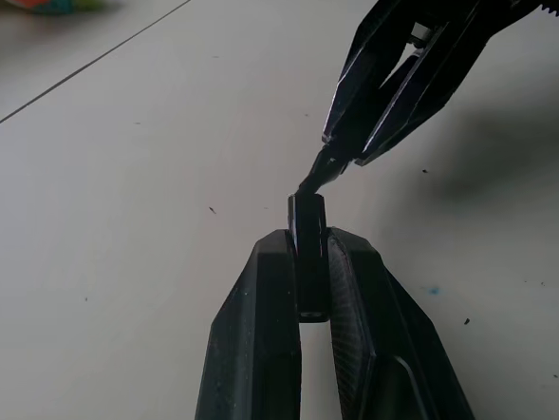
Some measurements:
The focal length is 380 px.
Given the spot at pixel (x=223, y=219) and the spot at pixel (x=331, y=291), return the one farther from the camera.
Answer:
The spot at pixel (x=223, y=219).
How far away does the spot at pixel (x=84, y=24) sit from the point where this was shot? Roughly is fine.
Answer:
Approximately 25 centimeters.
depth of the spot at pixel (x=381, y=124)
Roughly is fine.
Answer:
Approximately 11 centimeters.
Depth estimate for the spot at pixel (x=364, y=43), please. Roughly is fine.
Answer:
Approximately 12 centimeters.
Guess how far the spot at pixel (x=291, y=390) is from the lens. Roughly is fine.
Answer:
Approximately 6 centimeters.
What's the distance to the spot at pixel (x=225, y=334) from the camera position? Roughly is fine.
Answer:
Approximately 7 centimeters.
